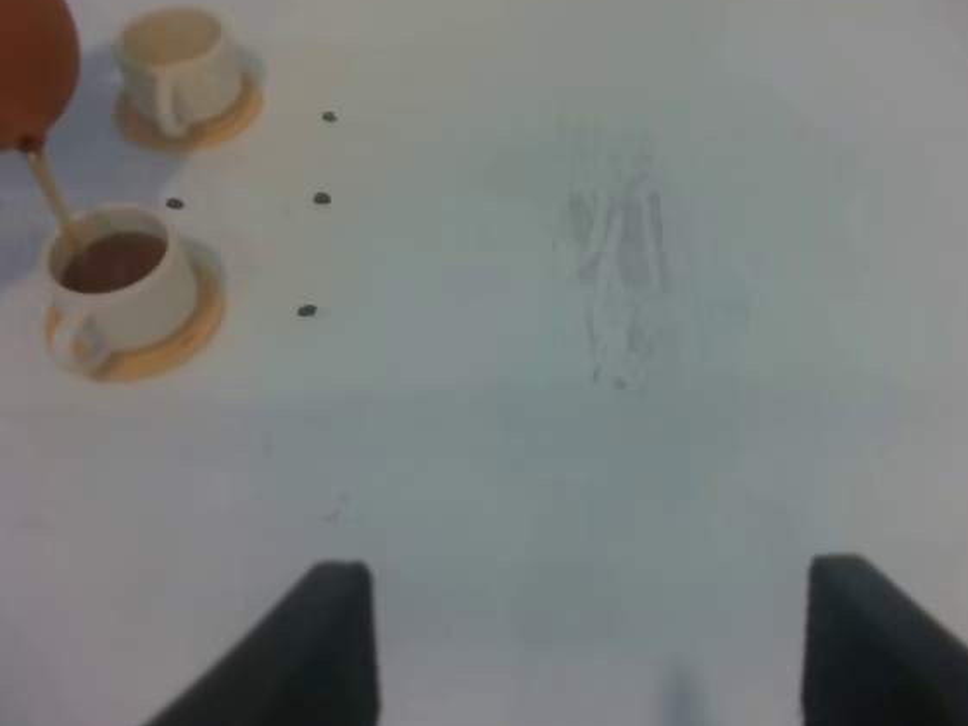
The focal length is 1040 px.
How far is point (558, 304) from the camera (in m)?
0.464
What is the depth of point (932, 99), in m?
0.553
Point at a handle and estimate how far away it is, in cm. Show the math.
Position in the image: (78, 344)
Opposite edges: (52, 356), (100, 331)
Apparent size = sqrt((100 - 52)**2 + (356 - 331)**2) = 54 px
Physical size ~ 2.3 cm
Distance = focal length * physical size / apparent size = 1040 * 2.3 / 54 = 44.3 cm
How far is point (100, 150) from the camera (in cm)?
52.9
